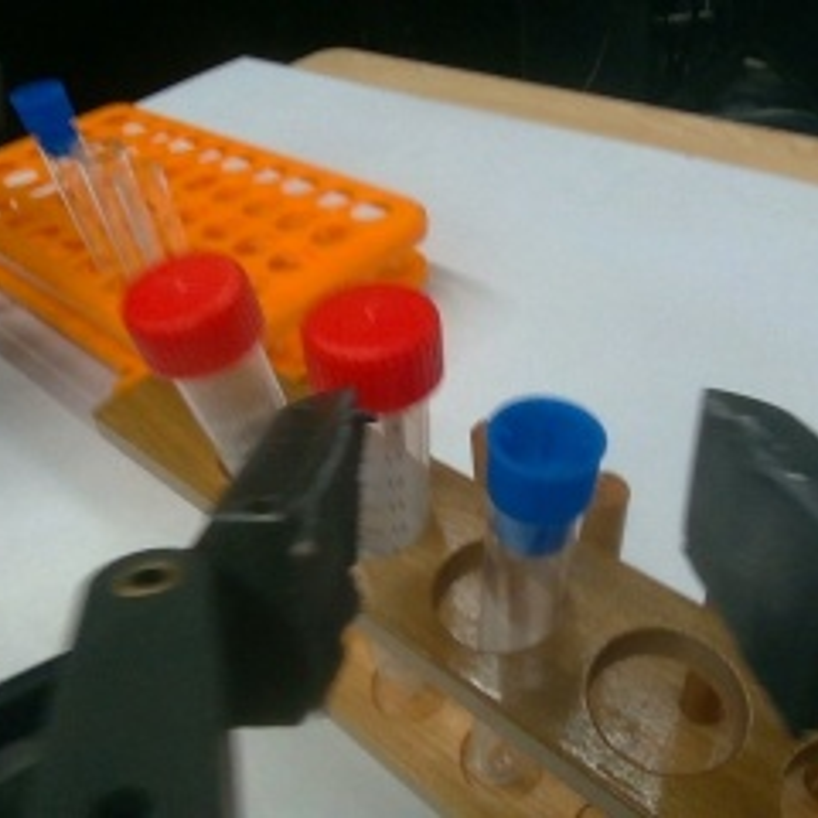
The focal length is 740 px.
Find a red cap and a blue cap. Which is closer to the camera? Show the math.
Red cap: at (369, 332), depth ≈ 10.5 cm
Blue cap: at (39, 97), depth ≈ 23.3 cm
Depths: 10.5 < 23.3
Closer to the camera: red cap
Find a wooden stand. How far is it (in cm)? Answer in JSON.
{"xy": [632, 707], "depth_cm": 11.3}
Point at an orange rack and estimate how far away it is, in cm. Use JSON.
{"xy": [318, 233], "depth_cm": 29.9}
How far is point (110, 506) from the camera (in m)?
0.264
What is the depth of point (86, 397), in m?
0.310
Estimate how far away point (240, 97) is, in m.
0.552
